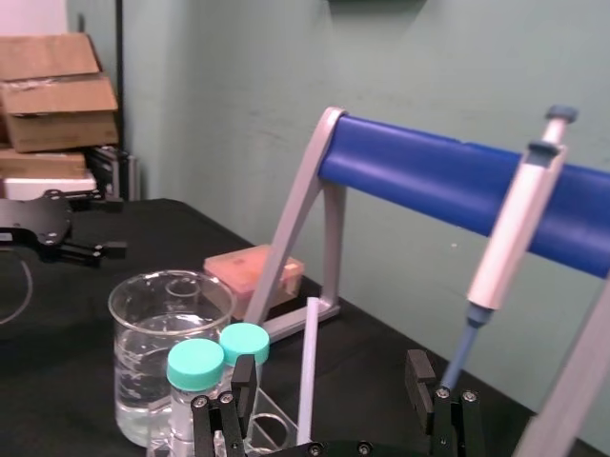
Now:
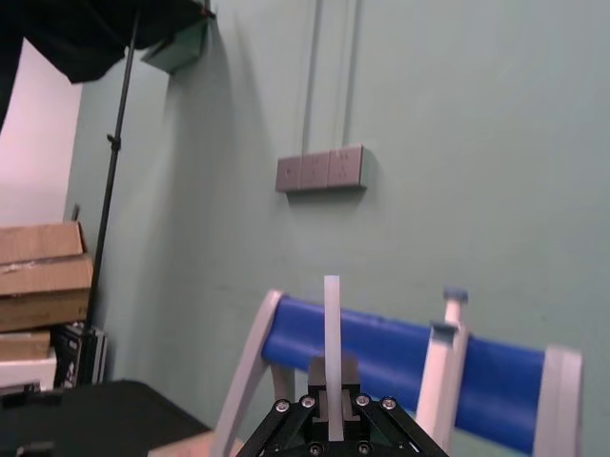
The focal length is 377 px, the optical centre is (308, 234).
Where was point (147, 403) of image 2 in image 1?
[191, 219]
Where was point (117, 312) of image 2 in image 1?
[145, 137]
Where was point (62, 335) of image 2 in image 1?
[94, 158]
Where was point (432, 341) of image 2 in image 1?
[524, 162]
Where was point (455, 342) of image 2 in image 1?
[552, 163]
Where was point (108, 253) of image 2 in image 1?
[126, 73]
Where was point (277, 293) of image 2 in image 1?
[336, 111]
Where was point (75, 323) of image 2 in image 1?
[104, 146]
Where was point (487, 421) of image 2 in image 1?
[564, 245]
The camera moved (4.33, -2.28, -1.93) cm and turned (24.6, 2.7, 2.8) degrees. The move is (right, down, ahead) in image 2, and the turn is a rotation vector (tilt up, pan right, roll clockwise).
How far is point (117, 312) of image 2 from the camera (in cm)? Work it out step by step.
Match in image 1: (145, 137)
Lens distortion: small
With the camera's turn undone = (145, 137) rotated by (-24.6, -2.7, -2.8) degrees = (125, 310)
Disparity in x = 125 - 117 = 8 px, too small to triangulate
Depth: about 162.8 cm
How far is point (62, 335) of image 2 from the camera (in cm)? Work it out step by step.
Match in image 1: (94, 158)
Lens distortion: small
With the camera's turn undone = (94, 158) rotated by (-24.6, -2.7, -2.8) degrees = (67, 334)
Disparity in x = 67 - 62 = 5 px, too small to triangulate
Depth: about 164.0 cm
